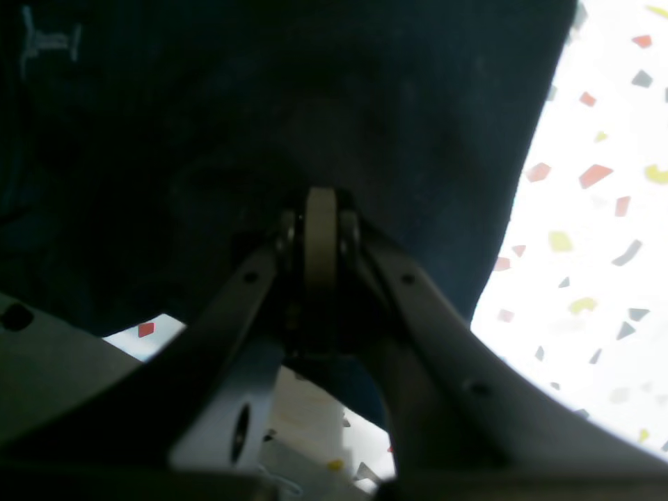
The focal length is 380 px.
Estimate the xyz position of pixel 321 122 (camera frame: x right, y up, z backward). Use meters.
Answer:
(-0.006, 0.055, -0.164)

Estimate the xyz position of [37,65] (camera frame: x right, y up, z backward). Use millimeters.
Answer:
(-137, 85, -171)

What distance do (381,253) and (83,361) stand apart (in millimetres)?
1303

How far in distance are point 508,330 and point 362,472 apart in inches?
4.34

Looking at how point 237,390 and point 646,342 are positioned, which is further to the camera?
point 646,342

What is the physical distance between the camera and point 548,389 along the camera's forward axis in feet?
0.641

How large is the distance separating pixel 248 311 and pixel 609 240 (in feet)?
0.595

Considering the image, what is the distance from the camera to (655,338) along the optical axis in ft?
0.609

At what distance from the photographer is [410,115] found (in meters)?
0.168

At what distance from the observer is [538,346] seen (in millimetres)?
193

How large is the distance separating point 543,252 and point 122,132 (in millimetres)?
202

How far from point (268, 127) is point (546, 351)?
0.172 metres

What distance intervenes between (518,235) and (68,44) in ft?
0.742

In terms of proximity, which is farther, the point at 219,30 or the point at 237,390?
the point at 219,30

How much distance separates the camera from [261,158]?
166 millimetres

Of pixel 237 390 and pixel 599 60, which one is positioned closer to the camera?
pixel 237 390

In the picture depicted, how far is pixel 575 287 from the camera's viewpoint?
0.186 meters

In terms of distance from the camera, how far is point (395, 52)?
0.167 metres

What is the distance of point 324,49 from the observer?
0.553 feet

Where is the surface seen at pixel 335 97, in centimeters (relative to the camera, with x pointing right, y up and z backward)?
(0.0, 6.7, -16.8)

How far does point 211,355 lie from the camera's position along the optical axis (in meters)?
0.064
